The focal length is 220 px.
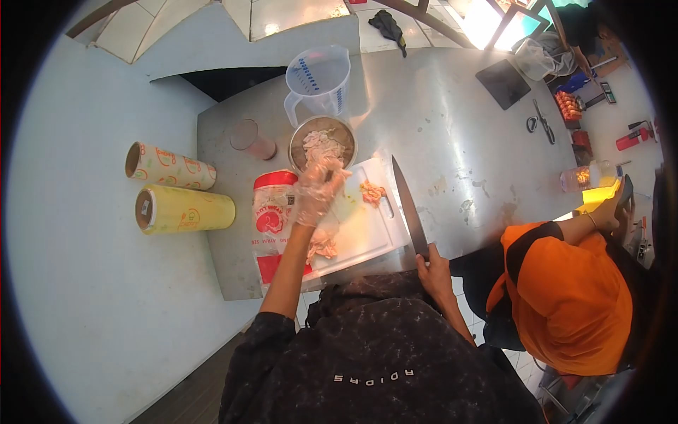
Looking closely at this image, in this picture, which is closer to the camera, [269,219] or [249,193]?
[269,219]

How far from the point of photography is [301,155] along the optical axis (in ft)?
1.89

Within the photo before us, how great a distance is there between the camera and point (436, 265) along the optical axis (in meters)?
0.41

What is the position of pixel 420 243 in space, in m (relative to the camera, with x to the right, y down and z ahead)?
(0.181, 0.060, 0.456)

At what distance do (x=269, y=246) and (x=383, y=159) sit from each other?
383 mm

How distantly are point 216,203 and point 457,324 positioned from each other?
659 mm

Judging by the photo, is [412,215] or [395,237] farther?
[395,237]

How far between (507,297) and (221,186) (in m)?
0.89

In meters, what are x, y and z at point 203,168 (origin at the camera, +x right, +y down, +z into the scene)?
(-0.417, -0.149, 0.563)

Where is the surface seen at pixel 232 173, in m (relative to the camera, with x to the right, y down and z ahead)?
(-0.339, -0.139, 0.623)

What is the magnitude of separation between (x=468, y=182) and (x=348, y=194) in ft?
1.16

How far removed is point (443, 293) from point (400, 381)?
0.26 meters

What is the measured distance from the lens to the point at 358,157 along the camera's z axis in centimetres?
58.2

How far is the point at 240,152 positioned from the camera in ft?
2.03

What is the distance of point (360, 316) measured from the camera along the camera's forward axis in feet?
1.12

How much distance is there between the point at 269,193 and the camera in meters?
0.55

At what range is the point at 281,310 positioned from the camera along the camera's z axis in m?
0.34

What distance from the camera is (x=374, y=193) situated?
0.56 metres

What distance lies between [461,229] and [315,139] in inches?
18.94

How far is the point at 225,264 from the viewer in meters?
0.63
